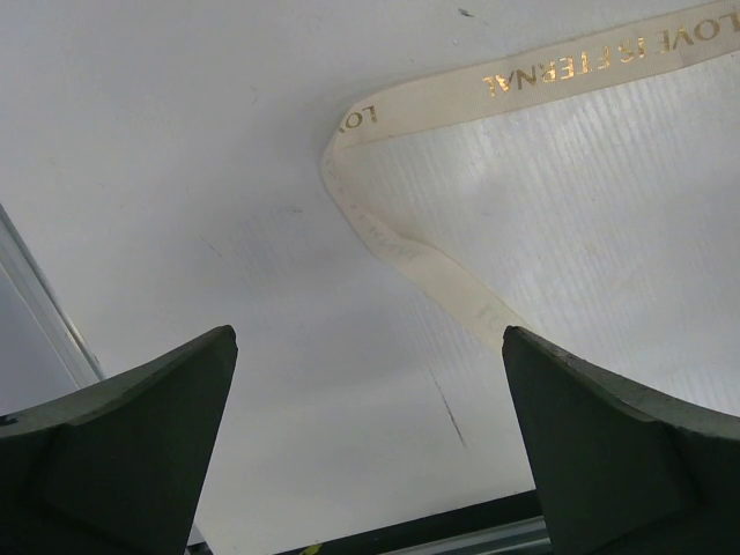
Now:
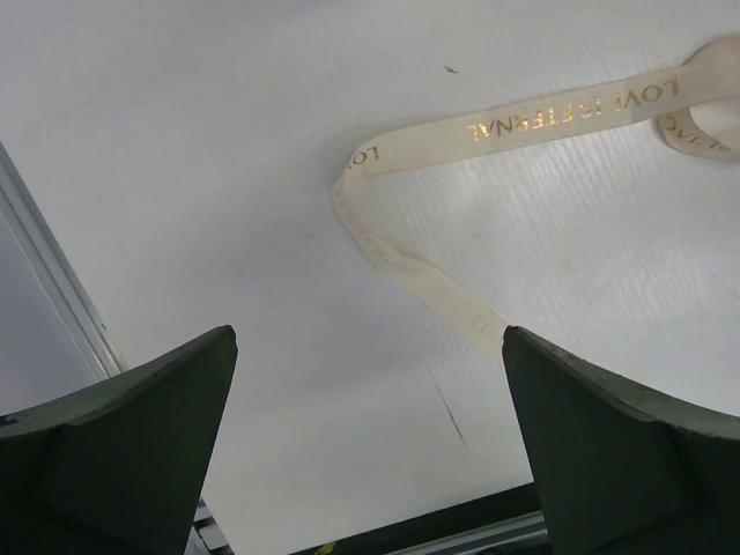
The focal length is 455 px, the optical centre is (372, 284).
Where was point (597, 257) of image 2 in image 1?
[626, 242]
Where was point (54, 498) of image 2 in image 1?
on the gripper
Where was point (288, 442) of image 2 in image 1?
[269, 439]
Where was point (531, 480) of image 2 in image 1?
[533, 485]
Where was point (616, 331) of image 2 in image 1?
[642, 327]
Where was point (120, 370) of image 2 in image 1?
[82, 357]
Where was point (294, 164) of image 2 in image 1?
[276, 125]
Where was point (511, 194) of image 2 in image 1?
[531, 166]
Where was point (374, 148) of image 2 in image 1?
[370, 108]
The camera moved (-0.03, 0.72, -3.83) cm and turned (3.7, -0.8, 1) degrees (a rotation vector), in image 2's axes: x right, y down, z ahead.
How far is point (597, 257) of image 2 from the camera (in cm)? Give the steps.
Match in image 1: (626, 242)
Lens distortion: small
With the camera's turn undone = (626, 242) rotated by (-3.7, 0.8, -1) degrees = (633, 267)
Disparity in x = 633 - 597 = 36 px
Pixels from centre = 633 - 372 = 261 px
Depth = (focal length · move right - pixels from centre · move ahead) / disparity = (455 · (-0.03) - 261 · (-3.83)) / 36 = (-13.65 - (-999.63)) / 36 = 985.98 / 36 = 27.4 cm
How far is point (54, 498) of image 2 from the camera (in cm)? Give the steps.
Match in image 1: it moves with the camera, so can't triangulate
Depth by eye ≈ 6.5 cm
